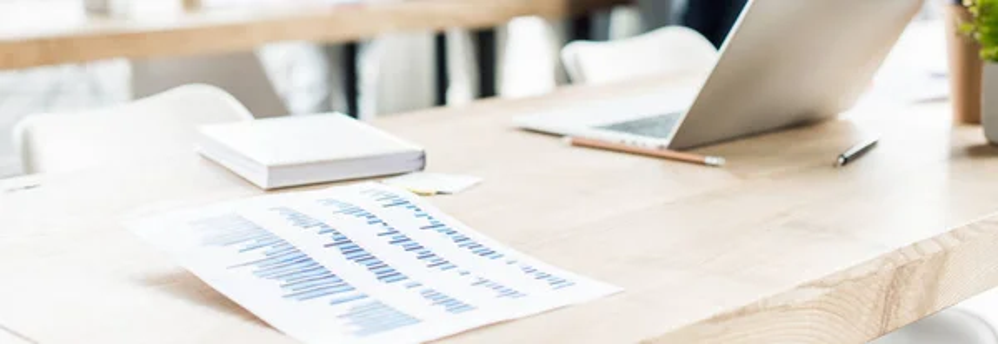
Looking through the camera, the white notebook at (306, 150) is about 7 feet away.
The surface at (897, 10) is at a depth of 8 feet.
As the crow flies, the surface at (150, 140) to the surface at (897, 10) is 3 feet.
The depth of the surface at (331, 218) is 6 feet.
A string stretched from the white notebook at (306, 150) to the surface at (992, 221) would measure 2 feet.
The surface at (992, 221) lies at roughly 6 feet from the camera.
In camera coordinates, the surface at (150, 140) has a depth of 8 feet.
